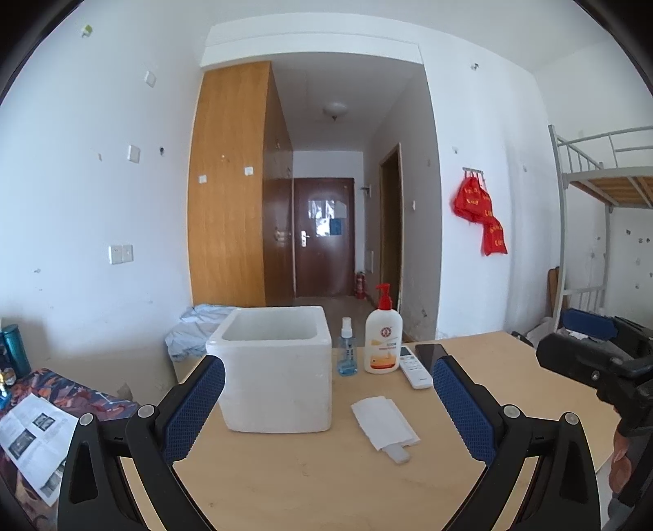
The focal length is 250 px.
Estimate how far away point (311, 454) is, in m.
0.302
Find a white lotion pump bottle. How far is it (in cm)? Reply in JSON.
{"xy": [384, 325], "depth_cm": 50.3}
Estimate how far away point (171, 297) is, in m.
1.413
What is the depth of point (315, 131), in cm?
309.2
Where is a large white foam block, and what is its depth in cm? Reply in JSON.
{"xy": [275, 353], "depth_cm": 31.5}
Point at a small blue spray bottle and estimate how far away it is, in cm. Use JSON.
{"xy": [347, 364], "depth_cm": 52.4}
